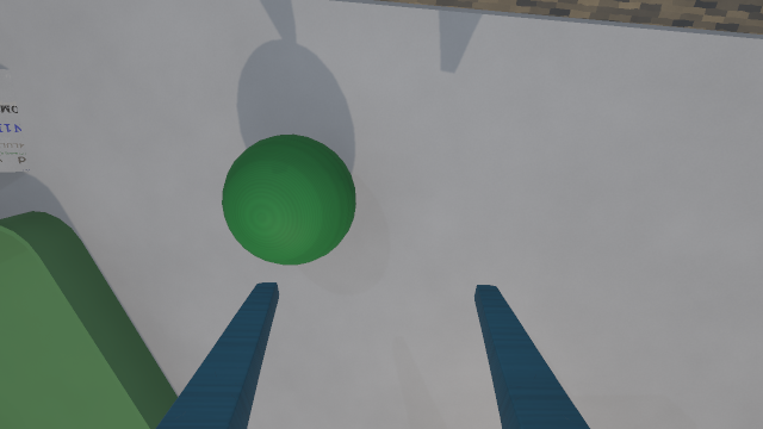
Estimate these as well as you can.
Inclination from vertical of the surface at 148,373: 0°
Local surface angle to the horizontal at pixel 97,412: 0°
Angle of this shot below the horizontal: 71°
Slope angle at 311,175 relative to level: 51°
